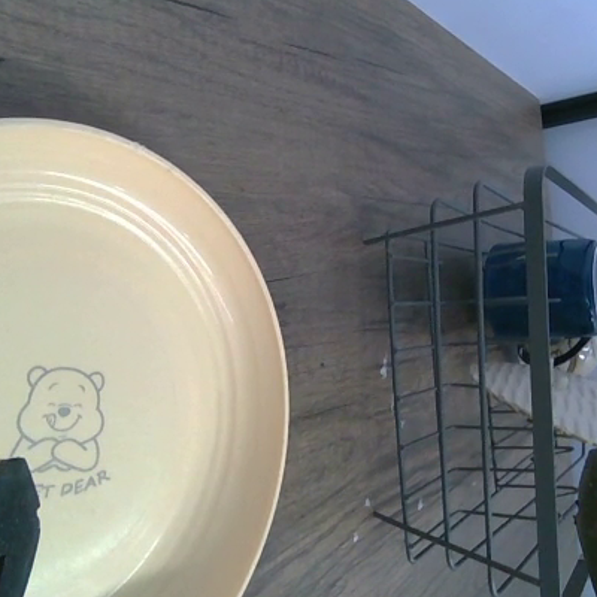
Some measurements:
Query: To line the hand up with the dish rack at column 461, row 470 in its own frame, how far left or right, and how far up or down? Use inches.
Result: 5 inches to the right, then 11 inches down
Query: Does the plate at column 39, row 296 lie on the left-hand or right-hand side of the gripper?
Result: Left
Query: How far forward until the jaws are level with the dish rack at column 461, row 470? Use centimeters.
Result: 30 centimeters
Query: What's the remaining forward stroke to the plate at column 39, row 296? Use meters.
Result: 0.11 meters
